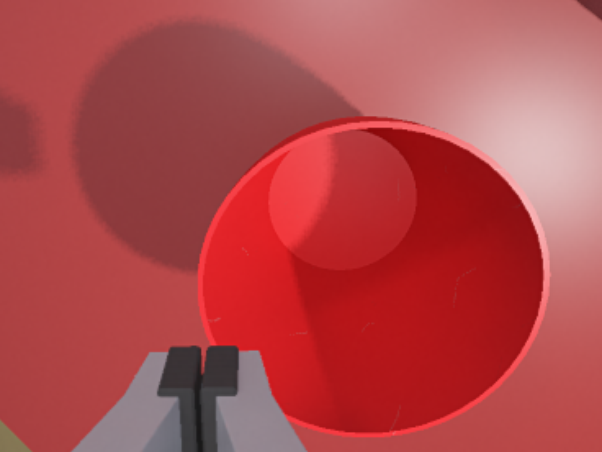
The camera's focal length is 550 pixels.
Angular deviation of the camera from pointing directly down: 19 deg
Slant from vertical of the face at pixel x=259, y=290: 10 deg
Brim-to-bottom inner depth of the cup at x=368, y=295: 0.092 metres
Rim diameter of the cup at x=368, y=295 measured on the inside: 0.093 metres
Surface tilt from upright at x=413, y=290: 11 deg
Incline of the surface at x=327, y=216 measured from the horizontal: 0 deg
